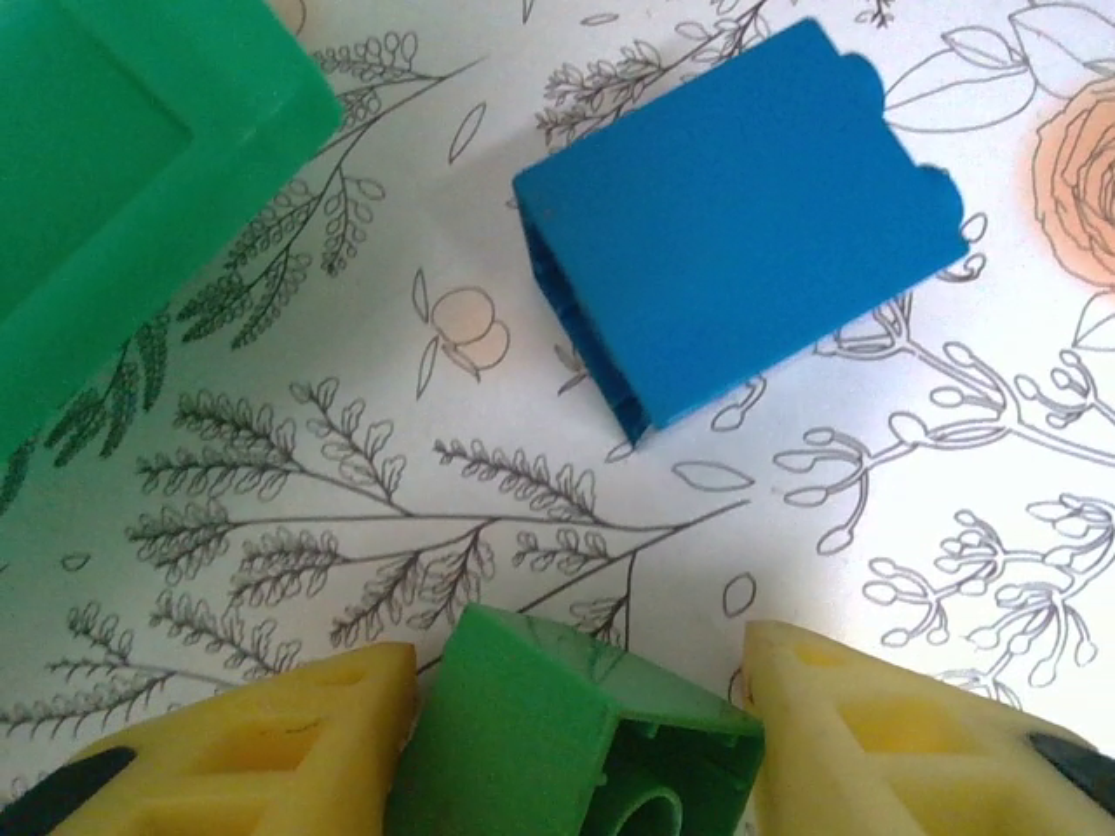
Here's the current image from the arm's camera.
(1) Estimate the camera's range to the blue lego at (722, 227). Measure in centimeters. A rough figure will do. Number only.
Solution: 7
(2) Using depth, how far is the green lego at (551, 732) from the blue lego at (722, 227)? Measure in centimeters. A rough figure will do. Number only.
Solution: 6
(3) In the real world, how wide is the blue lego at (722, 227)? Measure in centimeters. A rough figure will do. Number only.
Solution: 3
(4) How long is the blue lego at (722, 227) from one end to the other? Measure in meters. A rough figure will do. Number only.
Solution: 0.05
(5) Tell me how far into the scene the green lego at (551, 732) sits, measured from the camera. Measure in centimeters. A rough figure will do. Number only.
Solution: 7
